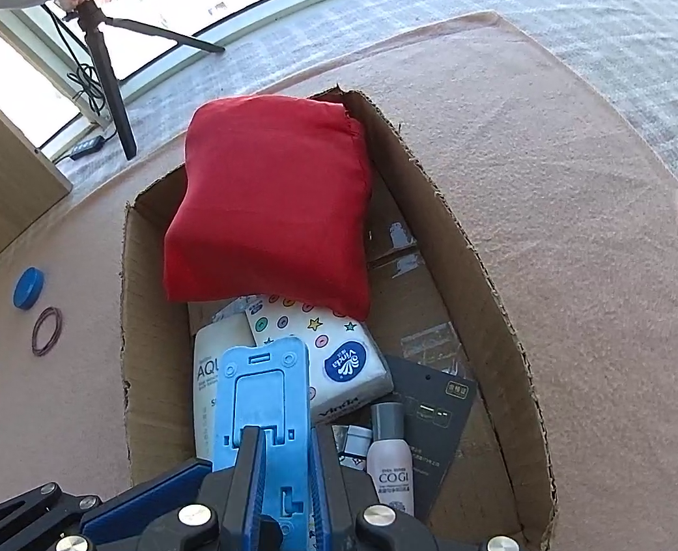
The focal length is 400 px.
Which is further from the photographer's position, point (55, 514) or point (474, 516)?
point (474, 516)

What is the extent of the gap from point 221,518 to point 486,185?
23.5cm

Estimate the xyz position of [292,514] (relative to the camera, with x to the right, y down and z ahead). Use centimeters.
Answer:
(-1.2, 7.1, 10.6)

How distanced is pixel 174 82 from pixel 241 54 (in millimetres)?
102

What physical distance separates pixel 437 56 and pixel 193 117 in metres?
0.234

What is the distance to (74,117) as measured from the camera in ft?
1.617

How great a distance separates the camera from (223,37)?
459mm

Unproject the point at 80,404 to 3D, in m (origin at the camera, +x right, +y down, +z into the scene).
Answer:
(-0.203, 0.097, 0.259)

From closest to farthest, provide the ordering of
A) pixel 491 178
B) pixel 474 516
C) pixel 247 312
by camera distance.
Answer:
pixel 474 516 → pixel 247 312 → pixel 491 178

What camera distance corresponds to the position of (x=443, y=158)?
0.262m

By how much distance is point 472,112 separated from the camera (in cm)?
27.6

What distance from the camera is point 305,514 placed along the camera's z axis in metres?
0.105

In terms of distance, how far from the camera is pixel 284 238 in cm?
18.2

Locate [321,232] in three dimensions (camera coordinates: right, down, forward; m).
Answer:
(-0.008, -0.020, 0.185)

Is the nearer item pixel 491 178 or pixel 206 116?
pixel 206 116

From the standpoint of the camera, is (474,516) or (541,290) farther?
(541,290)

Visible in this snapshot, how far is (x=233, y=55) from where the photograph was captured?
445 mm

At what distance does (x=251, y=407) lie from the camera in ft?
0.416

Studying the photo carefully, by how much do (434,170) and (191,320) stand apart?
0.188 metres

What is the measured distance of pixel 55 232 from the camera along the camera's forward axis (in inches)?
15.51

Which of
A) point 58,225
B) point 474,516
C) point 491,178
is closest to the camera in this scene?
point 474,516

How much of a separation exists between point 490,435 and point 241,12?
57.3 cm

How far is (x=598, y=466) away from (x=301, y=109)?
23.4 centimetres
